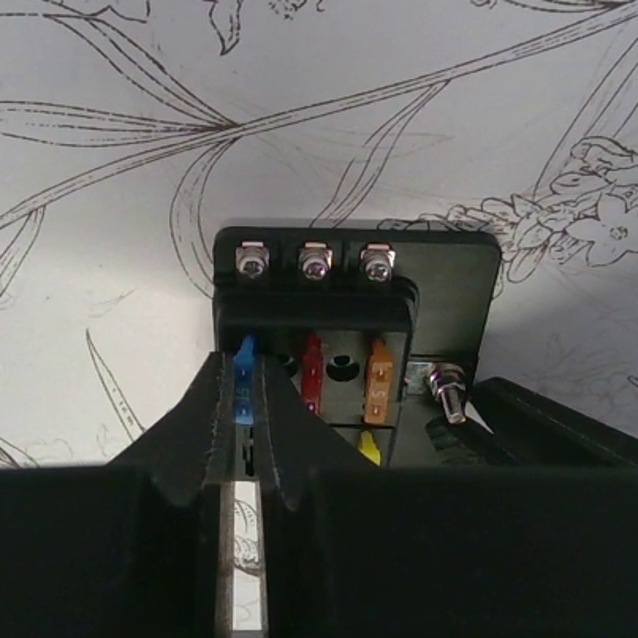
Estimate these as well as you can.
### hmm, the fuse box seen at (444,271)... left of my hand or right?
right

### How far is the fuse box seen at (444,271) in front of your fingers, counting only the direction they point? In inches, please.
0.8

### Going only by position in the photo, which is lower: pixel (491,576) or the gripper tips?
pixel (491,576)

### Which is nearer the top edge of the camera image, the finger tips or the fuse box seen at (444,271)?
the fuse box seen at (444,271)

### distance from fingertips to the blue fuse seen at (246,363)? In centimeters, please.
0.9

